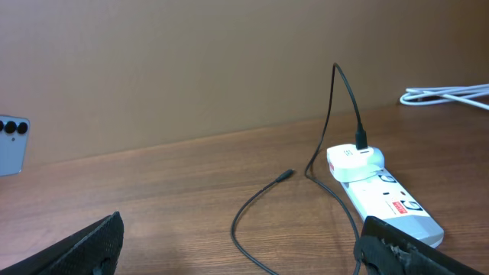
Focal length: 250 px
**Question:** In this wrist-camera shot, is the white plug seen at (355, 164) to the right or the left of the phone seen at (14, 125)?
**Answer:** right

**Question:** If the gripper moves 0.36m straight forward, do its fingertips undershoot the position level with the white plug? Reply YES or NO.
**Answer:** NO

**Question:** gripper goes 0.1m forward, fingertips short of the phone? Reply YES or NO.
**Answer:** YES

